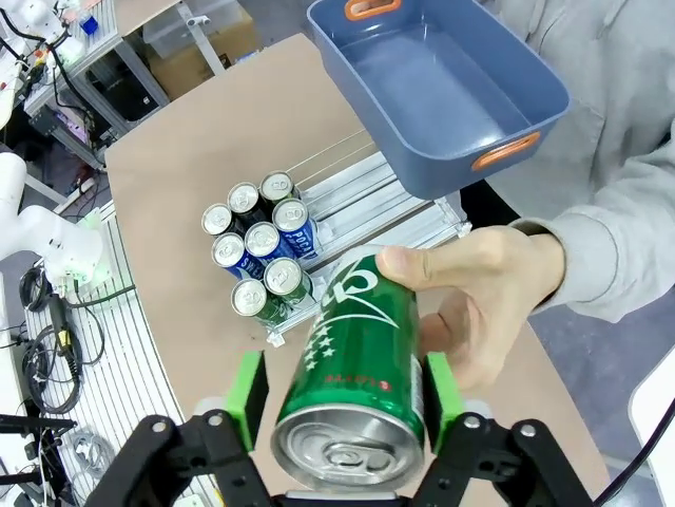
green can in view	Yes.
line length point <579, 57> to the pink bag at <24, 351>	Pink bag not found.
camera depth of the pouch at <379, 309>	Pouch not found.
